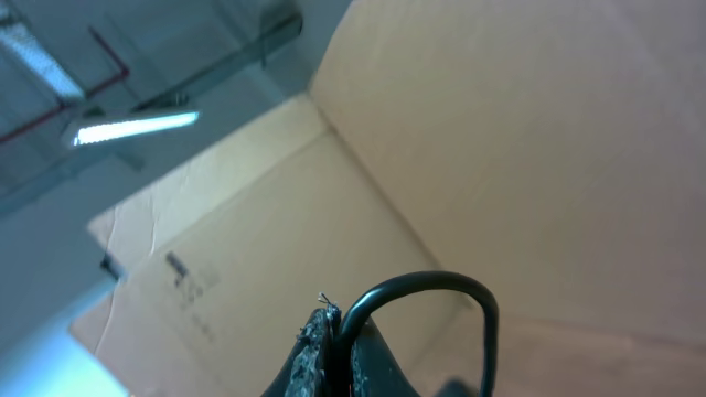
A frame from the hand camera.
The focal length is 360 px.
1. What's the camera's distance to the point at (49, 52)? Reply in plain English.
Depth: 2.00m.
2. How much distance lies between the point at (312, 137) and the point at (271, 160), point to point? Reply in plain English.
Roughly 0.14m.
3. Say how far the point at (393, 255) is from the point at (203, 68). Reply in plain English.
3.14m
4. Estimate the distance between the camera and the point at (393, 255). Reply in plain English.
1.05m, roughly.
